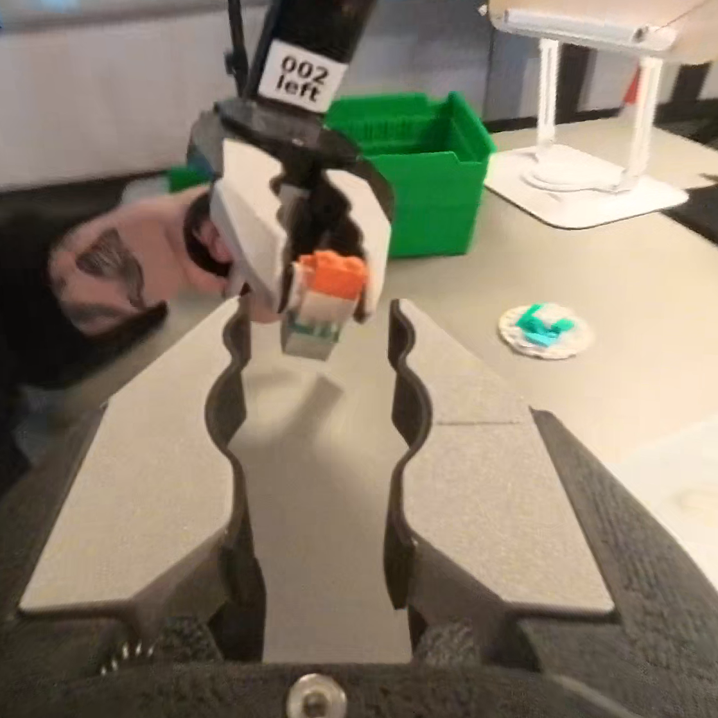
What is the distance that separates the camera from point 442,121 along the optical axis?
0.609m

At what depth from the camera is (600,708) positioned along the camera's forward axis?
53 mm

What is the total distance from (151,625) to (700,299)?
484 mm

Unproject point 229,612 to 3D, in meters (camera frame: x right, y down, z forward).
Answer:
(-0.064, 0.122, 0.246)

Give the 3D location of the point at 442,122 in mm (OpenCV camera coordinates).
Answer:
(93, -277, 611)

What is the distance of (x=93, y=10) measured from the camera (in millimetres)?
2316

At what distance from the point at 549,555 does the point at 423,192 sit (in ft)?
1.394

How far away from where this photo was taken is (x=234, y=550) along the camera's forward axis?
71 millimetres

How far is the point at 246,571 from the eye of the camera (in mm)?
260

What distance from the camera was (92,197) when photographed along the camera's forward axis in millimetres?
2656

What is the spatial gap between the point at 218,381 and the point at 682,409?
335 millimetres

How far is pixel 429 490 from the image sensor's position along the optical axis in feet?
0.260

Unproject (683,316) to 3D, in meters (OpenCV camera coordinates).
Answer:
(0.246, -0.033, 0.420)

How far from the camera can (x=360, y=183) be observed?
23.6 centimetres

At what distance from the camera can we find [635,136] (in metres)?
0.544
